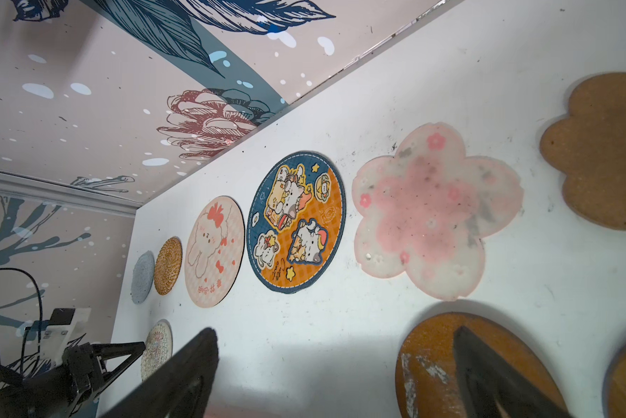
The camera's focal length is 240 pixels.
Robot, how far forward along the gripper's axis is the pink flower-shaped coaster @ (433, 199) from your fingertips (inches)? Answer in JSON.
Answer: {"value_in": 5.6}
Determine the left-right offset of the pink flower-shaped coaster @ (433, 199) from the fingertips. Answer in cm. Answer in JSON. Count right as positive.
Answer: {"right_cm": 9.3}
